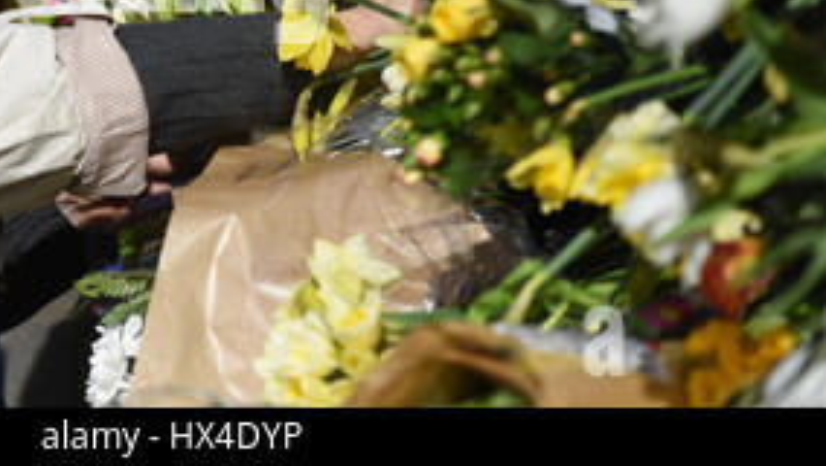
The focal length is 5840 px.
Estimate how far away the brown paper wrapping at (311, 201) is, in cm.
389.8
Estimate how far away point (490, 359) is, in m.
3.728
